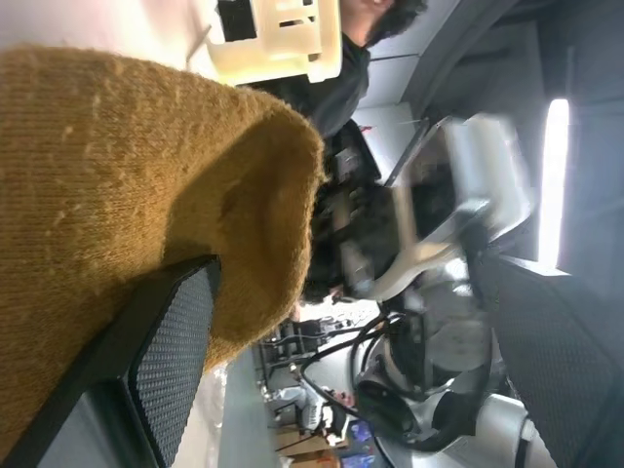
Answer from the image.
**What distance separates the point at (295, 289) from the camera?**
11.7 cm

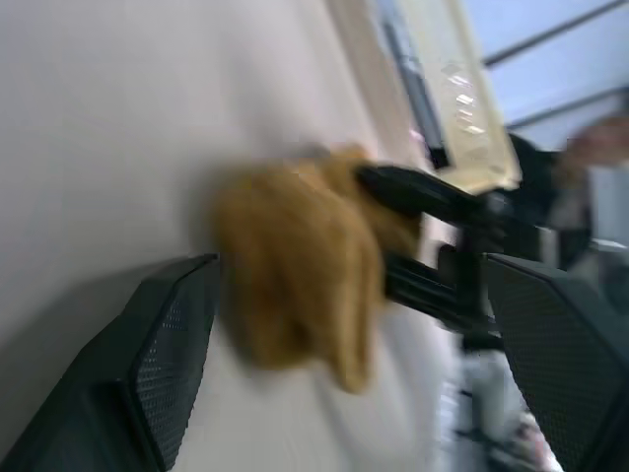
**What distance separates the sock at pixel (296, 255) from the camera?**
10.7 cm

